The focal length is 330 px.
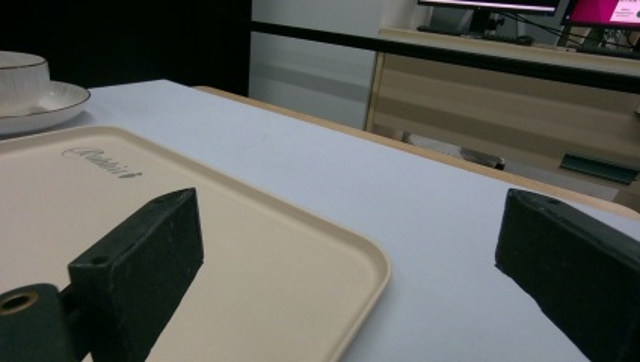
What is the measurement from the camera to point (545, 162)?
1216 millimetres

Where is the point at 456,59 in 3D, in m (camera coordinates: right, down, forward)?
(0.406, -0.359, 0.967)

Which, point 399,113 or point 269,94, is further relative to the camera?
point 269,94

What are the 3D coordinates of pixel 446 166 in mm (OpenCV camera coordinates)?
(159, -17, 411)

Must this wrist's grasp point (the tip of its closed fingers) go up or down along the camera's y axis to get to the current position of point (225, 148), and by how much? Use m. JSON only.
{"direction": "up", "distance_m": 0.045}

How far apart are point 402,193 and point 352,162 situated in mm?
83

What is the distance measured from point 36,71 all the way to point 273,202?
38.8 cm

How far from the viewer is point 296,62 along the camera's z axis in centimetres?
160.6

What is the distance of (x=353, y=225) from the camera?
273 millimetres

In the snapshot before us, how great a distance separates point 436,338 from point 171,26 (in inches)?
45.38

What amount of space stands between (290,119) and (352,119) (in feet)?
3.561

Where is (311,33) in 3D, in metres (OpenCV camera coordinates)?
(-0.028, -0.529, 1.179)

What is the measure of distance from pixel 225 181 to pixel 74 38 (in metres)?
0.822

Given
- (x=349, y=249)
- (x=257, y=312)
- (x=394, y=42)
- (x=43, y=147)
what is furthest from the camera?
(x=394, y=42)

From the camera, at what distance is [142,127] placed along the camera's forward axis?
426mm

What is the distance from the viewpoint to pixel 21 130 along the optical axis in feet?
1.172

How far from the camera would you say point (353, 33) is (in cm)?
137.7

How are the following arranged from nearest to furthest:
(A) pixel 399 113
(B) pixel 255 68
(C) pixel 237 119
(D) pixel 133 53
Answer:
(C) pixel 237 119, (D) pixel 133 53, (A) pixel 399 113, (B) pixel 255 68

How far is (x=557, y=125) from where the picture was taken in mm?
1152

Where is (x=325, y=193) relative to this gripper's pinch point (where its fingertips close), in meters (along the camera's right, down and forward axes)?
(-0.003, 0.006, 0.205)

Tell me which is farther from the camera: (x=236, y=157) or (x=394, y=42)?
(x=394, y=42)

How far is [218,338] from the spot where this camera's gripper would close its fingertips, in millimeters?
111

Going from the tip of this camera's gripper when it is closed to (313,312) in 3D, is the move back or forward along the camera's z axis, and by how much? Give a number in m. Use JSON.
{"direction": "forward", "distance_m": 0.076}

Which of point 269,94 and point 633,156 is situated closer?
point 633,156

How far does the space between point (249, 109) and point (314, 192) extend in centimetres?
29.1

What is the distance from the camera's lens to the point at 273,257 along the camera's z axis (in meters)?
0.227

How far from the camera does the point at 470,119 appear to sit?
1310 mm
